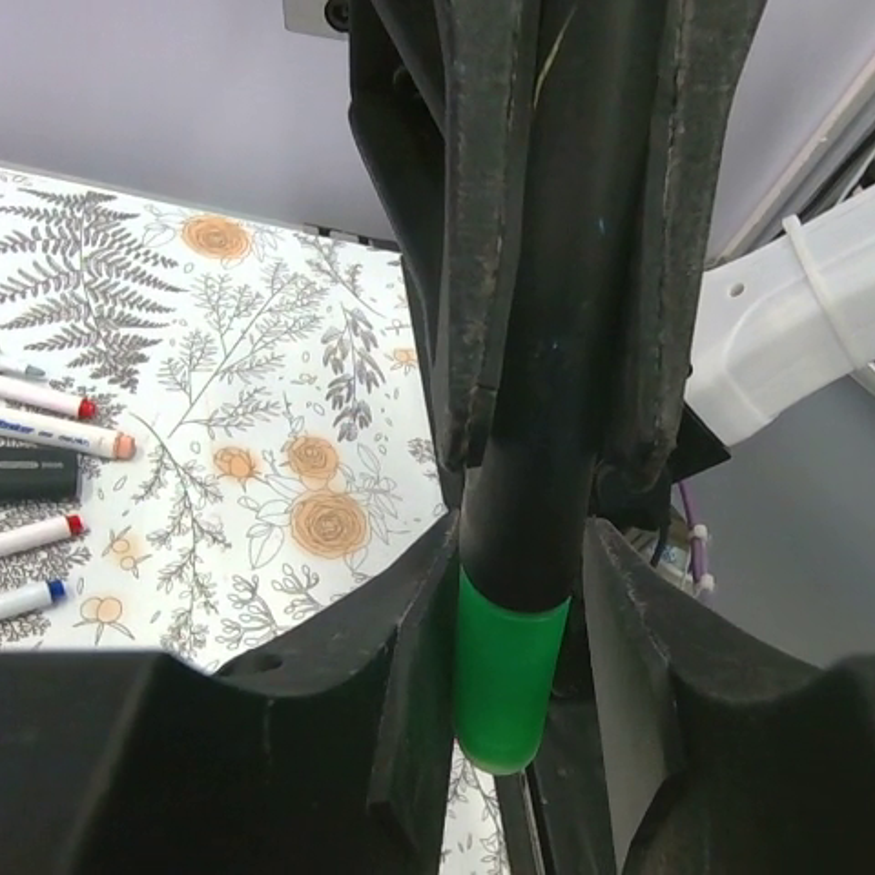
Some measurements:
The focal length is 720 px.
how far is the white pen at [42, 429] away from the gripper tips
[A] 28cm
[B] 13cm
[C] 58cm
-> [A] 28cm
